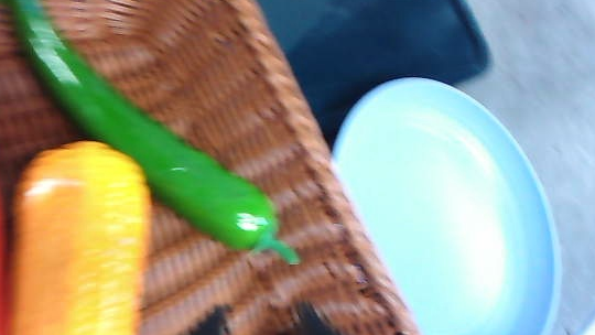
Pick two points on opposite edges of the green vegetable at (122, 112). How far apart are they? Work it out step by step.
Real size ≈ 14.7 cm
Endpoints: (11, 7), (265, 248)
Size in the image = √((265 − 11)² + (248 − 7)²) = 350 px
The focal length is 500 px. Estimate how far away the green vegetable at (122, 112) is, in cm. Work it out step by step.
Depth = focal length × real size ÷ size in the image = 500 × 14.7 ÷ 350 = 21.0 cm
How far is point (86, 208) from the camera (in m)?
0.18
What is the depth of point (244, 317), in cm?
25.6
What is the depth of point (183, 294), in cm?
24.3
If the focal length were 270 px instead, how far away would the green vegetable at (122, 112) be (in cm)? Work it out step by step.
Depth = focal length × real size ÷ size in the image = 270 × 14.7 ÷ 350 = 11.3 cm
